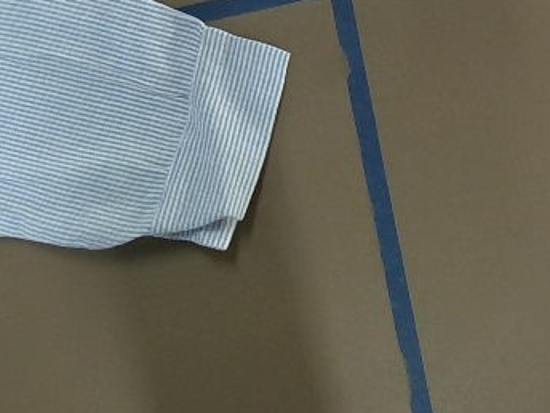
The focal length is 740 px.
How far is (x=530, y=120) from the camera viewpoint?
34.0cm

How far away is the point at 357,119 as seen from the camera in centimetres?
35.2

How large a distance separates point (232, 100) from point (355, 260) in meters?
0.098

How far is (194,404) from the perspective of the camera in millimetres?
375

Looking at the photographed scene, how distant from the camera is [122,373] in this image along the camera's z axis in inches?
14.95

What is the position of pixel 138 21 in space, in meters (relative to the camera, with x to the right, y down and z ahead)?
(-0.066, -0.090, 0.359)

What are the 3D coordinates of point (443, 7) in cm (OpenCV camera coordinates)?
(8.0, -9.4, 34.1)

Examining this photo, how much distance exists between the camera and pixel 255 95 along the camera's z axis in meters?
0.357

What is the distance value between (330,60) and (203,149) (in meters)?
0.075

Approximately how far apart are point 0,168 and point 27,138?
0.021 metres

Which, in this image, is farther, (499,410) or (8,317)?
(8,317)

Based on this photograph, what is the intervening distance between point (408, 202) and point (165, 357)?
14.3cm

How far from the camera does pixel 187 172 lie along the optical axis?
35.9 cm

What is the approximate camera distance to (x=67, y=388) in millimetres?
384

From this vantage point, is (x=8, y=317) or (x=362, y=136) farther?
(x=8, y=317)

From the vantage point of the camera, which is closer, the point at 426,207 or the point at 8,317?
the point at 426,207

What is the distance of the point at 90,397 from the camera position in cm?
38.3

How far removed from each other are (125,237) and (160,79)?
0.079 meters

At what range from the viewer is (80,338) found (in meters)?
0.381

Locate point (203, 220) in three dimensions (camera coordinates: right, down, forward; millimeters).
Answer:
(-33, 6, 353)
